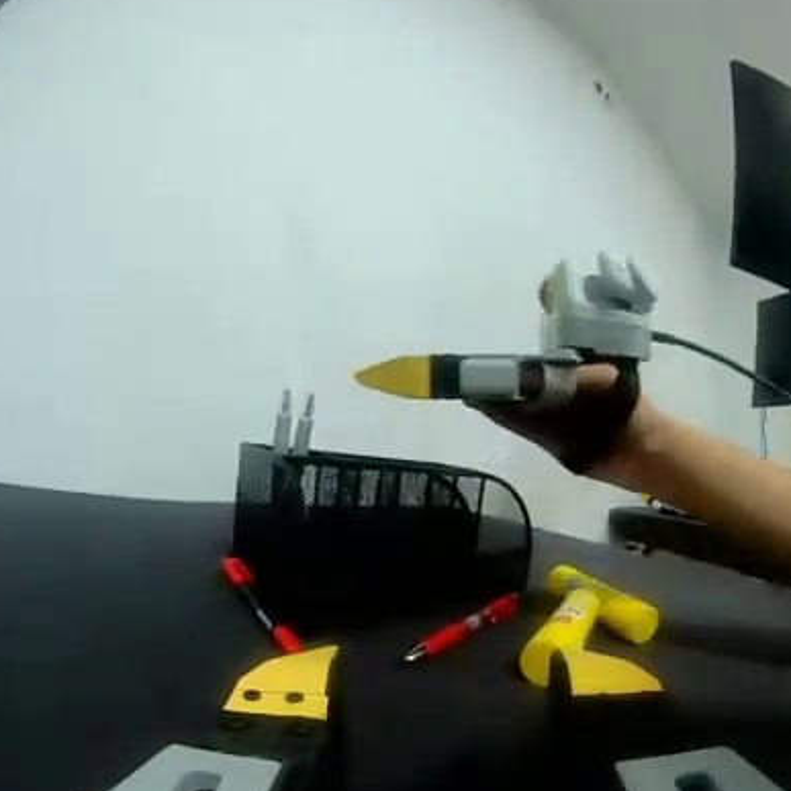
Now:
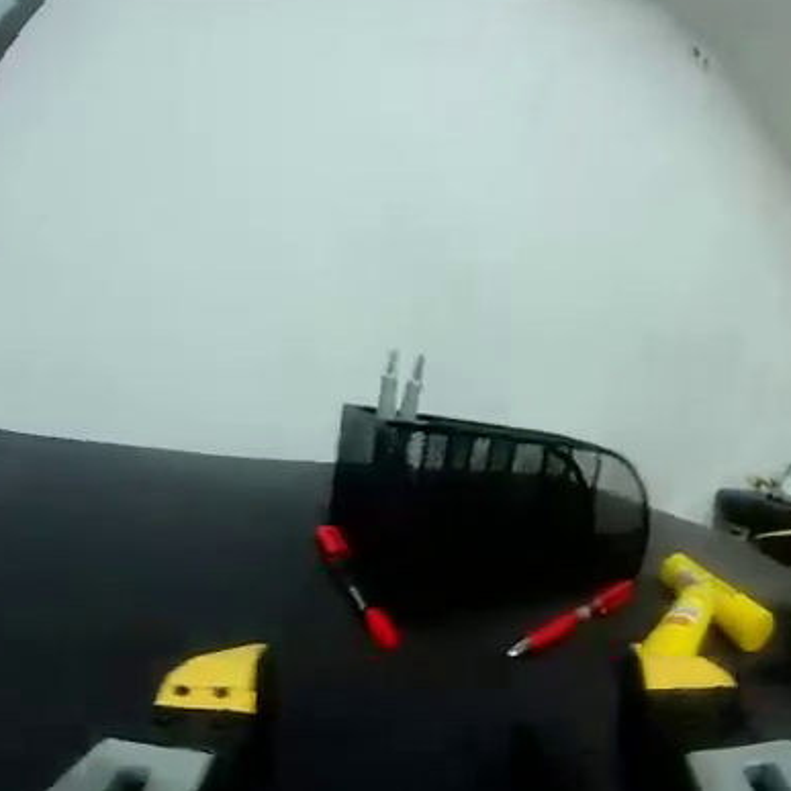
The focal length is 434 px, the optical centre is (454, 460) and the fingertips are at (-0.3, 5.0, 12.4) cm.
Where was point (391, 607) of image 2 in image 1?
[296, 625]
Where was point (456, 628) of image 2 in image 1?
[357, 640]
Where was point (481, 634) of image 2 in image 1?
[380, 644]
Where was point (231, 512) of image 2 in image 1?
[142, 548]
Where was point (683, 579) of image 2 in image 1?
[568, 585]
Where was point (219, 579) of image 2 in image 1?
[140, 608]
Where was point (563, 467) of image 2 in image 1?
[447, 493]
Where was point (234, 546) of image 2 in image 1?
[148, 579]
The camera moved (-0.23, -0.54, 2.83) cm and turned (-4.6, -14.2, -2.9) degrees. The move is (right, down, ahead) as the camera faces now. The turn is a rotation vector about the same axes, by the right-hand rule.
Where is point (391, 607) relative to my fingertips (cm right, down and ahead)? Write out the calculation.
In image 1: (296, 625)
Lens distortion: too large to triangulate
Depth ≈ 22.7 cm
Right of the camera ≈ -3.5 cm
Down from the camera ≈ 8.1 cm
Offset = (right, down, depth) − fingertips = (-3.5, 8.1, 22.7) − (-0.3, 5.0, 12.4) = (-3.2, 3.1, 10.3) cm
Between the fingers? no
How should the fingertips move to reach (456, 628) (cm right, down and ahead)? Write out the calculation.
In image 1: (357, 640)
Lens distortion: too large to triangulate
Depth ≈ 21.6 cm
Right of the camera ≈ 0.1 cm
Down from the camera ≈ 8.8 cm
Offset = (right, down, depth) − fingertips = (0.1, 8.8, 21.6) − (-0.3, 5.0, 12.4) = (0.4, 3.8, 9.2) cm
Between the fingers? no
